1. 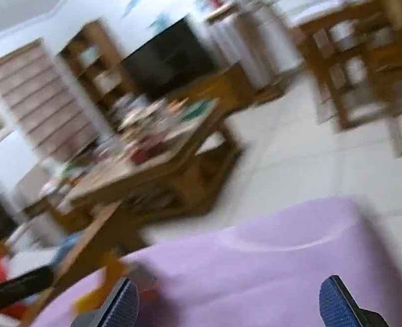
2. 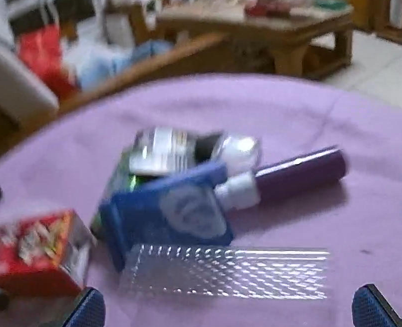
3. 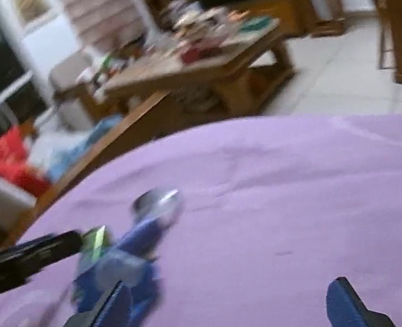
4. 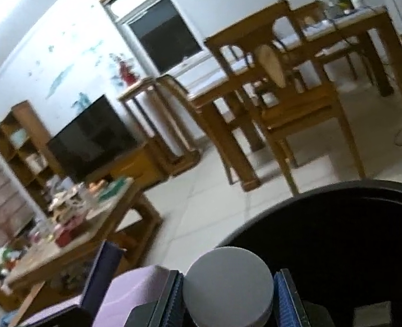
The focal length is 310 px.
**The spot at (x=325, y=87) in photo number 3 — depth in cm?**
The spot at (x=325, y=87) in photo number 3 sits 195 centimeters from the camera.

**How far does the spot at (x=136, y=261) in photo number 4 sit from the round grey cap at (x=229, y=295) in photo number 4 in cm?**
The actual distance between the round grey cap at (x=229, y=295) in photo number 4 and the spot at (x=136, y=261) in photo number 4 is close to 218 centimeters.

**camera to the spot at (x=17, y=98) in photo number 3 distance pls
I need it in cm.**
In camera coordinates, the spot at (x=17, y=98) in photo number 3 has a depth of 308 centimeters.

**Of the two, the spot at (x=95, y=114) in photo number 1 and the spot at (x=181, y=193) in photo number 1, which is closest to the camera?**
Of the spot at (x=181, y=193) in photo number 1 and the spot at (x=95, y=114) in photo number 1, the one nearer the lens is the spot at (x=181, y=193) in photo number 1.

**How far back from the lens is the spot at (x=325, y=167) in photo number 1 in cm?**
The camera sees the spot at (x=325, y=167) in photo number 1 at a depth of 167 centimeters.

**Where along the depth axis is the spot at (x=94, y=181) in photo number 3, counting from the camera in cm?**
Along the camera's viewing axis, the spot at (x=94, y=181) in photo number 3 is 44 centimeters out.

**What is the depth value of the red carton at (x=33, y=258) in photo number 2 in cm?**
The depth of the red carton at (x=33, y=258) in photo number 2 is 16 centimeters.

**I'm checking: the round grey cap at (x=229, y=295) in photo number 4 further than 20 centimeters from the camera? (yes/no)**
no

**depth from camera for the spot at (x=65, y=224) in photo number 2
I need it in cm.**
The depth of the spot at (x=65, y=224) in photo number 2 is 18 centimeters.

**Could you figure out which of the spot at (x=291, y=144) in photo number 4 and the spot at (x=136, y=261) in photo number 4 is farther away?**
Looking at the spot at (x=291, y=144) in photo number 4 and the spot at (x=136, y=261) in photo number 4, the one further back is the spot at (x=291, y=144) in photo number 4.

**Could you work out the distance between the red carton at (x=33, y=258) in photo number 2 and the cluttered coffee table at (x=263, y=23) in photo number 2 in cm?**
Measured point to point, the red carton at (x=33, y=258) in photo number 2 and the cluttered coffee table at (x=263, y=23) in photo number 2 are 176 centimeters apart.

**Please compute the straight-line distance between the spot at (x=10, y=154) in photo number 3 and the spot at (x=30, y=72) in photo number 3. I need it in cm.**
The distance separating the spot at (x=10, y=154) in photo number 3 and the spot at (x=30, y=72) in photo number 3 is roughly 135 centimeters.

